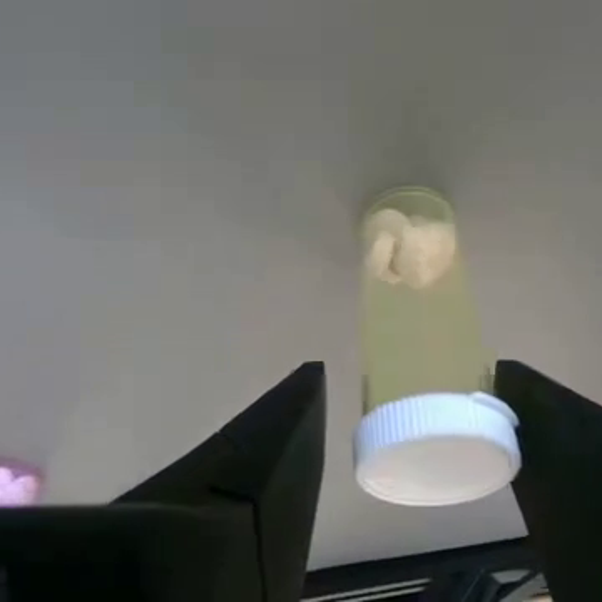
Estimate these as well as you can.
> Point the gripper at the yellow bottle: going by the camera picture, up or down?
up
